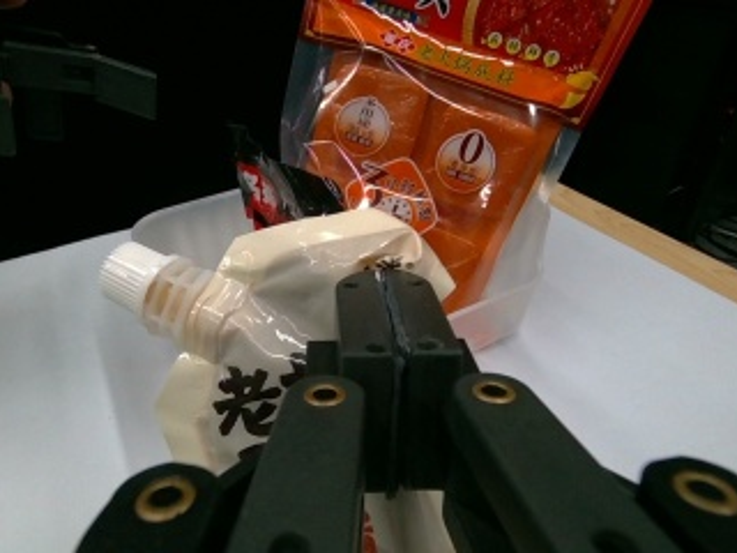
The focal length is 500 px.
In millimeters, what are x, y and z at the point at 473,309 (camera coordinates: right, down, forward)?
(60, 19, 296)

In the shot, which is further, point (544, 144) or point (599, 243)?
point (599, 243)

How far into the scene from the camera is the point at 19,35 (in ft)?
0.85

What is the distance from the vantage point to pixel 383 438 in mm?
79

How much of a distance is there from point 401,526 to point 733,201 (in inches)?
78.04

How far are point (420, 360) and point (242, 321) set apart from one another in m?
0.04

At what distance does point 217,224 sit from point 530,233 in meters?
0.20

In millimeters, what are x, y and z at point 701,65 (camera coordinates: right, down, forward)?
(846, -538, 1323)

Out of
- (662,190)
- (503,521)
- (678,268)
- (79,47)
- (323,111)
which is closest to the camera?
(503,521)

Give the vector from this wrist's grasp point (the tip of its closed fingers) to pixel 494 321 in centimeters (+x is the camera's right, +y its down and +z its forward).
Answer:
(7.6, 2.2, 20.7)

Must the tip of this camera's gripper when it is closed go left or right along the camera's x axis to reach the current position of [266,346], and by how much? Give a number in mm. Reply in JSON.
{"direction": "left", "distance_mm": 23}

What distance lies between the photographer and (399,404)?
81mm

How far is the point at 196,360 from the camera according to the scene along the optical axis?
0.330 ft

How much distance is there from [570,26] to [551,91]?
35 mm

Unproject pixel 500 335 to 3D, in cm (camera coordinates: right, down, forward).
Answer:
(8.7, 3.9, 33.9)

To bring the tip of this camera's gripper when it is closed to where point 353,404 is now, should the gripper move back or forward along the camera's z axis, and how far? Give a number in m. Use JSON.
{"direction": "back", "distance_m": 0.045}

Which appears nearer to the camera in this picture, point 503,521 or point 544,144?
point 503,521

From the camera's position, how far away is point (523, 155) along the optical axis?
0.999 ft

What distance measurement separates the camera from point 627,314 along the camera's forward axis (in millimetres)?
369

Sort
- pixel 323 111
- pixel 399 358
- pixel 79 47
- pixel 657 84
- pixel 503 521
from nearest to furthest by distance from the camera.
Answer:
pixel 503 521
pixel 399 358
pixel 79 47
pixel 323 111
pixel 657 84

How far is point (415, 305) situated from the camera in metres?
0.09

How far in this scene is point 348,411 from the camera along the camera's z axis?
0.07 meters

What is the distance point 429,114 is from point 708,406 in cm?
23.8

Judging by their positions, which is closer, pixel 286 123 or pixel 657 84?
pixel 286 123

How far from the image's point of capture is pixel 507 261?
1.095ft

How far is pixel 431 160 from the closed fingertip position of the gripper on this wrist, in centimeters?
21.7

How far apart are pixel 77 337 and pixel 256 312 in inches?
12.11
